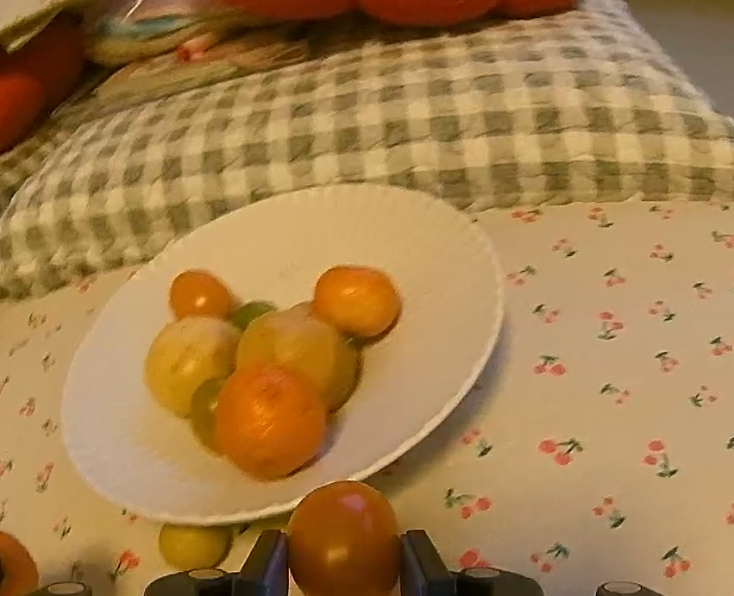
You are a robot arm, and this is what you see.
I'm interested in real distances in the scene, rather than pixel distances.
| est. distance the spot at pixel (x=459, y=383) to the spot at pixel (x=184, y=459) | 12.1 cm |
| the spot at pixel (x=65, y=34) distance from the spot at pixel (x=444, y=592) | 70.6 cm |
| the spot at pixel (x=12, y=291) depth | 44.9 cm |
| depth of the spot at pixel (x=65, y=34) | 61.0 cm |
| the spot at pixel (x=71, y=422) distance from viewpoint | 27.1 cm |
